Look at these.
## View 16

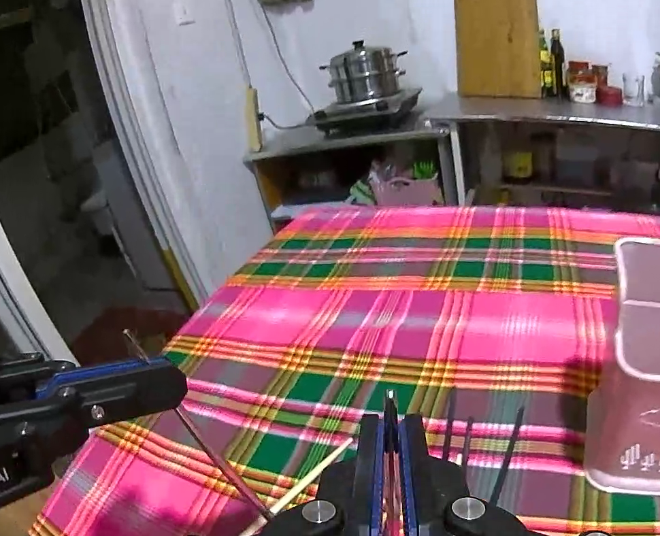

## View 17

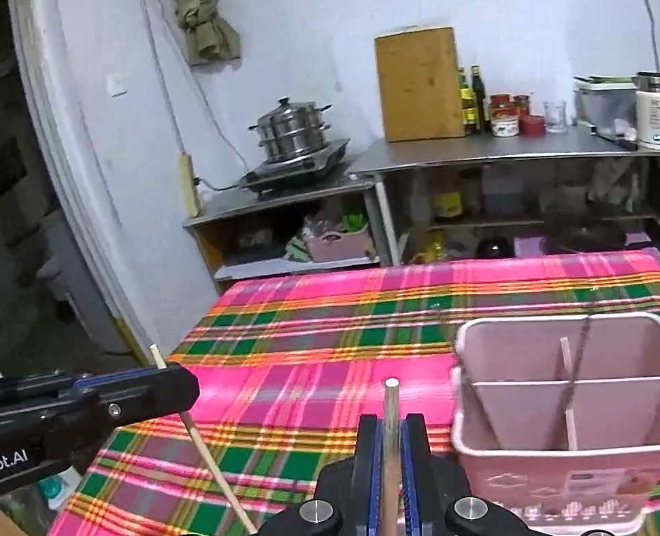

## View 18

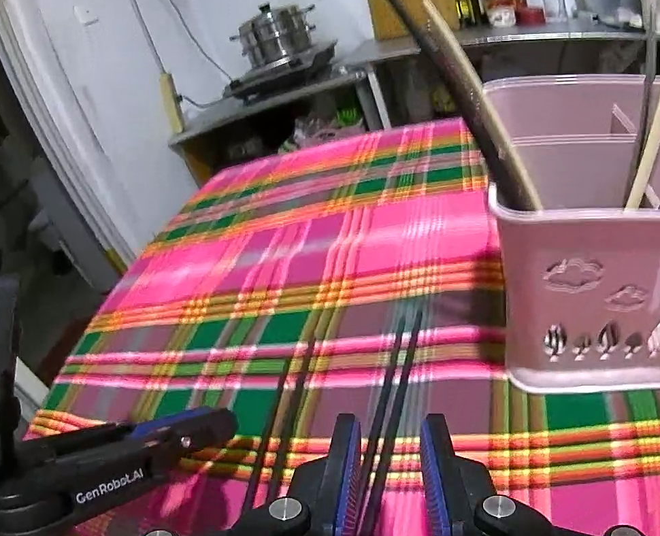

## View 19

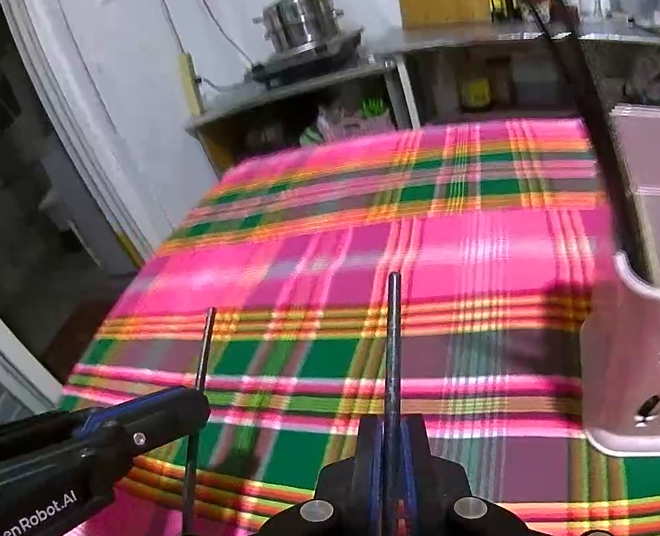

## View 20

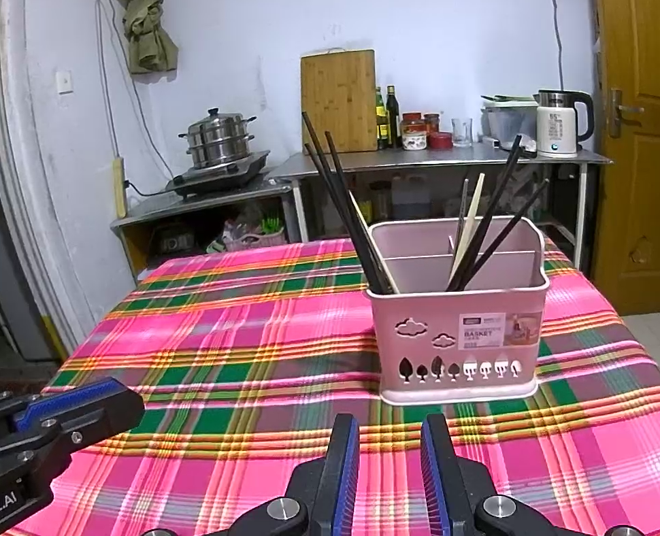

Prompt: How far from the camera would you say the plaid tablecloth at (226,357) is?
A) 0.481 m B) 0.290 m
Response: A

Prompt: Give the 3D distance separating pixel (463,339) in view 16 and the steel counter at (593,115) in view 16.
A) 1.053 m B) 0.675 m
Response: A

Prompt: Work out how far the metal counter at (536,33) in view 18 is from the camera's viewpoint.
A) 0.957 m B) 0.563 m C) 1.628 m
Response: A

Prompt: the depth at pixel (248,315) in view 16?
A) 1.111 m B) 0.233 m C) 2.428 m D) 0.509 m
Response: D

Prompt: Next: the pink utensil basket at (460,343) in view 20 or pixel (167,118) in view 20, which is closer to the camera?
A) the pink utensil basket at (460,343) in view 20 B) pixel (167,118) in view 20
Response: A

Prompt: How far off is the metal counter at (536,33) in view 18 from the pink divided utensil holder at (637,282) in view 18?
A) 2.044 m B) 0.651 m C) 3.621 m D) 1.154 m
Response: D

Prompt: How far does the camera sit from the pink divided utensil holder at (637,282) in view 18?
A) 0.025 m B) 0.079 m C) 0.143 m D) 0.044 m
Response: C

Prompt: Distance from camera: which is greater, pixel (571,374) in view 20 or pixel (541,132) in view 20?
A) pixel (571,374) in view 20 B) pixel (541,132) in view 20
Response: B

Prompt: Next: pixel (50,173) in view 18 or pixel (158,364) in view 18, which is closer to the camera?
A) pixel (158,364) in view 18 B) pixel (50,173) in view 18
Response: A

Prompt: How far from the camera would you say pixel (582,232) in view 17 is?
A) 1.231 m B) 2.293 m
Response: A

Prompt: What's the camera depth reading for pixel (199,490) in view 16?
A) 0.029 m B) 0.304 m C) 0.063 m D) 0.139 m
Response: B

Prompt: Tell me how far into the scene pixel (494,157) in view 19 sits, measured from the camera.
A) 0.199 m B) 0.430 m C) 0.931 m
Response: B

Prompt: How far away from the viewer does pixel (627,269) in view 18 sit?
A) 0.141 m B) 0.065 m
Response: A

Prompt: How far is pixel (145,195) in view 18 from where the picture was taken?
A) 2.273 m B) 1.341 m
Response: B

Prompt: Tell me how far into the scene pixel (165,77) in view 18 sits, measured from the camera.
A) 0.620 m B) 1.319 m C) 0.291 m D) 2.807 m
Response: B

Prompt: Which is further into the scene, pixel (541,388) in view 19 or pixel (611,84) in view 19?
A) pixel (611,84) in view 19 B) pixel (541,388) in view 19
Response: A

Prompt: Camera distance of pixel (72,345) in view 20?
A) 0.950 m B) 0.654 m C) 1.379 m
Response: C

